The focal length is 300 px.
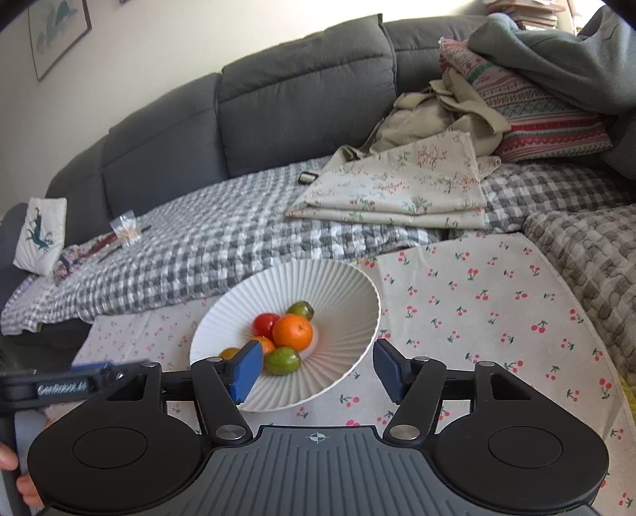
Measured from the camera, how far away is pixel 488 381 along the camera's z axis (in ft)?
0.238

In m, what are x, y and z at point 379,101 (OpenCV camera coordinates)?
(0.169, -0.485, 0.721)

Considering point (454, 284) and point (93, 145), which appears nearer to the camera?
point (454, 284)

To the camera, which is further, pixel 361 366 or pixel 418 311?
pixel 418 311

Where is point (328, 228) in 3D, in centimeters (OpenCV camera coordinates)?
(1.4, -6.9, 44.0)

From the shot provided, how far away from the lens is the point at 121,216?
2.074 ft

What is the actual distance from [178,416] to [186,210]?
616 mm

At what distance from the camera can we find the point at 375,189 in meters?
0.462

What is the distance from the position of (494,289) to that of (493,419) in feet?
0.909

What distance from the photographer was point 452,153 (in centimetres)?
45.1

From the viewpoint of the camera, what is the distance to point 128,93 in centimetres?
96.5

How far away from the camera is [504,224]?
0.361m

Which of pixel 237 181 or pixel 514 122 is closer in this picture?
pixel 514 122

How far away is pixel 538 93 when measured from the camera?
354mm

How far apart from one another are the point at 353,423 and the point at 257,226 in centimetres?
35.9

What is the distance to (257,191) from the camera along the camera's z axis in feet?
2.286

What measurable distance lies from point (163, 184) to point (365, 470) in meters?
1.102

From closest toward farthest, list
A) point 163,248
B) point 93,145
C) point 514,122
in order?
point 514,122
point 163,248
point 93,145

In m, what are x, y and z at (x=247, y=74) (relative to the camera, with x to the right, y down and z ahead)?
(-0.237, -0.663, 0.799)

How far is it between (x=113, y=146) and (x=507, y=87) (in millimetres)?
1364

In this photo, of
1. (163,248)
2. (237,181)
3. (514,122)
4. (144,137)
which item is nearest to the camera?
(514,122)

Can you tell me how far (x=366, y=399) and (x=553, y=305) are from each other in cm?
21.0

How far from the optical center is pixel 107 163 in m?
0.961
